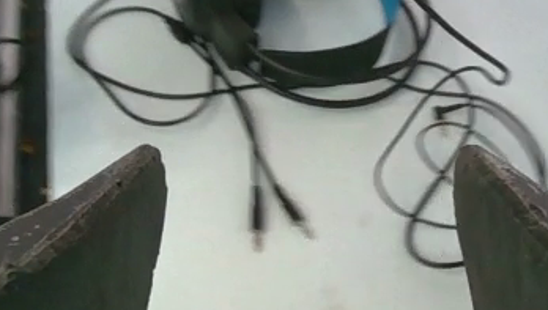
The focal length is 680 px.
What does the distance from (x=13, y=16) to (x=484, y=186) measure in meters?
0.54

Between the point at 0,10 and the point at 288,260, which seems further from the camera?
the point at 0,10

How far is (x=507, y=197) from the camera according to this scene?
109 mm

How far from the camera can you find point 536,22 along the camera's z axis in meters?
0.61

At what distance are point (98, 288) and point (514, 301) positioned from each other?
2.54 inches

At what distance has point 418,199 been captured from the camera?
0.48 m

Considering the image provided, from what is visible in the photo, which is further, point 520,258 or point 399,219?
point 399,219

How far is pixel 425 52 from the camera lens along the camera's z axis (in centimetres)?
57.8

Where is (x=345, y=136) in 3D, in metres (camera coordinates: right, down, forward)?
(0.055, -0.015, 0.515)

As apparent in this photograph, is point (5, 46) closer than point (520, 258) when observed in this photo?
No

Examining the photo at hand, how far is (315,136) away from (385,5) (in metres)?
0.14

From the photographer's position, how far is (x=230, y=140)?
508mm

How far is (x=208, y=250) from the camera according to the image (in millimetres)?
452

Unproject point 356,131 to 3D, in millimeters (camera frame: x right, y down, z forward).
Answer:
(64, -19, 518)

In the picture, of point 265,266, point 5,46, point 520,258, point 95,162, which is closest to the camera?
point 520,258

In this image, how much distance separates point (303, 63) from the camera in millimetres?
504

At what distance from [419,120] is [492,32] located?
137mm

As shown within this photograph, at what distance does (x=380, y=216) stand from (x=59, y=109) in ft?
0.83

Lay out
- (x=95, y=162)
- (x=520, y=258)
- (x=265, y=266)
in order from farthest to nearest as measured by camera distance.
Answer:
(x=95, y=162) > (x=265, y=266) > (x=520, y=258)

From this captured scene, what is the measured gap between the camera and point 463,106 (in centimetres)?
53.8

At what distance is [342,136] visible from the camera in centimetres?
51.5

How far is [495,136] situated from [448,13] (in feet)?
0.49

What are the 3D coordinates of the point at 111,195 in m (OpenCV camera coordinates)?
(-0.027, 0.007, 0.116)
